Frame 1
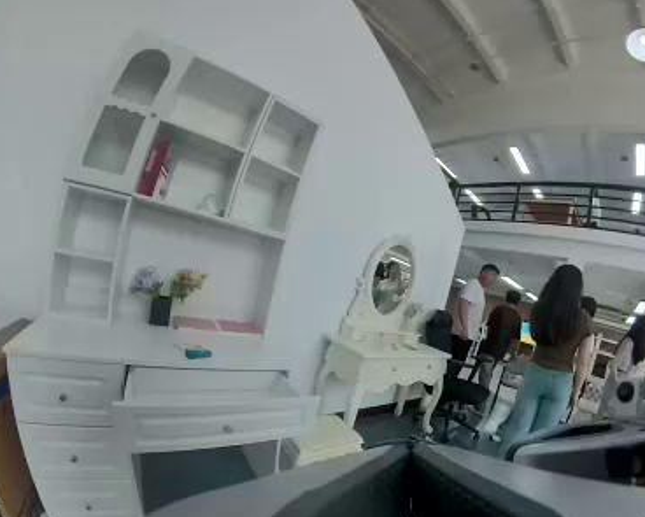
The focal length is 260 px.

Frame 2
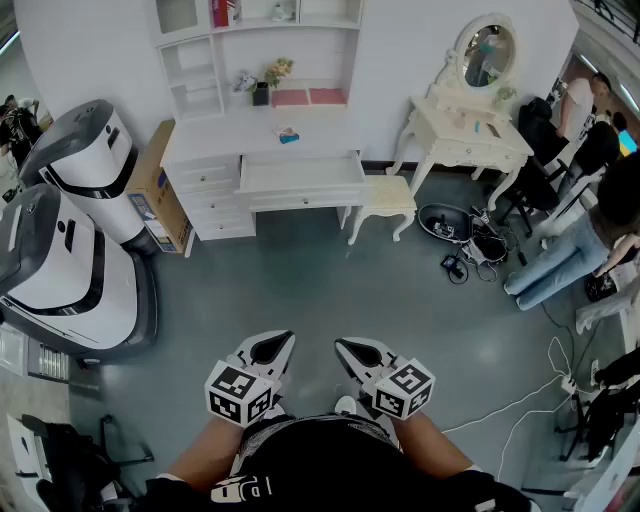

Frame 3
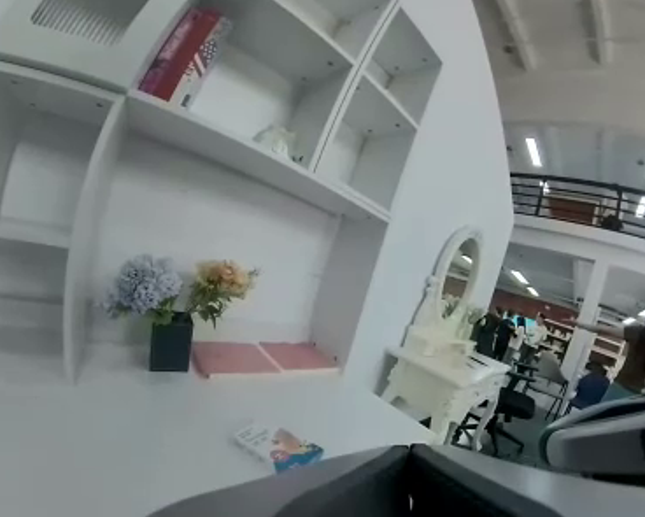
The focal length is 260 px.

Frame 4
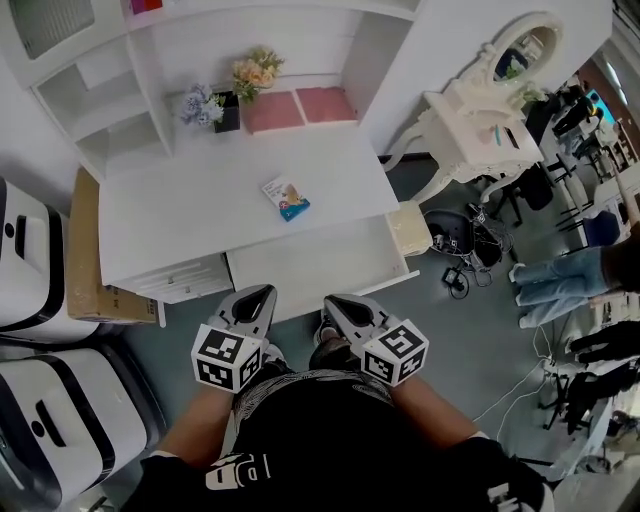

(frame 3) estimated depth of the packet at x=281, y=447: 0.39 m
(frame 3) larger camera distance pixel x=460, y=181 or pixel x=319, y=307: pixel x=460, y=181
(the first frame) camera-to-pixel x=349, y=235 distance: 1.89 m
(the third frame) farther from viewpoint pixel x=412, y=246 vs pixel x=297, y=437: pixel x=412, y=246
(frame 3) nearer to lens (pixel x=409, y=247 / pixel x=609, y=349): pixel x=409, y=247
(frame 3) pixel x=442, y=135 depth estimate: 1.28 m
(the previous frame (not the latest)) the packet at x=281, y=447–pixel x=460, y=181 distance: 1.59 m
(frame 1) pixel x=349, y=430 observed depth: 1.16 m
